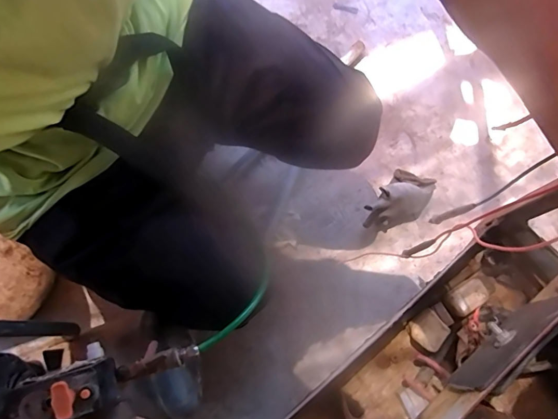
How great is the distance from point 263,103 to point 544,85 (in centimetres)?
35.3

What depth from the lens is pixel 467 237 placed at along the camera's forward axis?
741 millimetres

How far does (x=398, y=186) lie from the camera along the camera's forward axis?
28.56 inches

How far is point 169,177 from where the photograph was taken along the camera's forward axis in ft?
1.620

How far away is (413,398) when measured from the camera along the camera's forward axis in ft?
1.845

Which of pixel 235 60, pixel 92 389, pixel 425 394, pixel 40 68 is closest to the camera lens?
pixel 40 68

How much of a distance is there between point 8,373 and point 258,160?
1.795 feet

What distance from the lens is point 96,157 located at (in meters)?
0.459

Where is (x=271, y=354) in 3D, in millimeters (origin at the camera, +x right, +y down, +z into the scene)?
(-13, 265, 684)

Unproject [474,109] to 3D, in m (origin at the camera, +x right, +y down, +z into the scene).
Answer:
(0.426, -0.215, 0.839)

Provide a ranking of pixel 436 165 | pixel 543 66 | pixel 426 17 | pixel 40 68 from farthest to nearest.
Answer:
pixel 426 17 > pixel 436 165 > pixel 40 68 > pixel 543 66

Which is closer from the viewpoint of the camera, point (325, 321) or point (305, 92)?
point (305, 92)

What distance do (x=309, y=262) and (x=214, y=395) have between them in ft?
0.996

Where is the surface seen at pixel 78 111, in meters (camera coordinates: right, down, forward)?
(-0.203, -0.098, 0.399)

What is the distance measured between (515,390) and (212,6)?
0.510 m

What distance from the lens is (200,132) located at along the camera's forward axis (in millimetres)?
507

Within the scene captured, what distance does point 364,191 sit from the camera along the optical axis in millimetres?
791

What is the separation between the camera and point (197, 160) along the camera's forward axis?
20.05 inches

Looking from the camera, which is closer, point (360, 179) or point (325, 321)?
point (325, 321)

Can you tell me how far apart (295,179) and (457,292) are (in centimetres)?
37.5

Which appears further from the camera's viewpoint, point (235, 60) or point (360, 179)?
point (360, 179)

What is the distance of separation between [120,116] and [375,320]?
1.788 ft

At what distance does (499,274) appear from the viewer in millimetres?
611
